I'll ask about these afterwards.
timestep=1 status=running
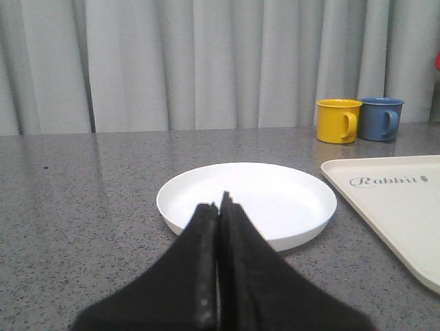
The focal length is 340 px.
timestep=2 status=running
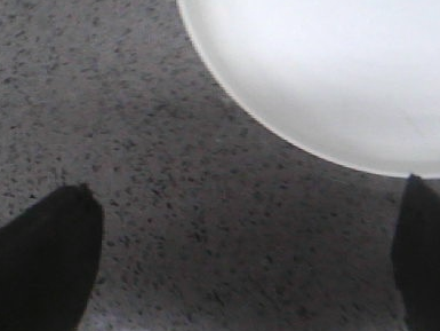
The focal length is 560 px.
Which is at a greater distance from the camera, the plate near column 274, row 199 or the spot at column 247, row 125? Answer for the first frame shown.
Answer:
spot at column 247, row 125
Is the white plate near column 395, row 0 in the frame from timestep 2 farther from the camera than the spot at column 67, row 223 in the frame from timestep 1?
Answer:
no
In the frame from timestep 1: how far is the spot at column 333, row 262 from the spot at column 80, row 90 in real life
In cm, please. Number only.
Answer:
59.0
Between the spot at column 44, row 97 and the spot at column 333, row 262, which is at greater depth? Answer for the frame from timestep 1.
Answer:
spot at column 44, row 97
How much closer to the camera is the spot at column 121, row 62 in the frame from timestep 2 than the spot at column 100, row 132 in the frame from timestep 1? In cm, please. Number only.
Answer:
46.8
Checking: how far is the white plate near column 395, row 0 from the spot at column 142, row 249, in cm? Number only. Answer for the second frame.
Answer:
15.0
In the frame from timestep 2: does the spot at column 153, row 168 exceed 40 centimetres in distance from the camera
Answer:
no
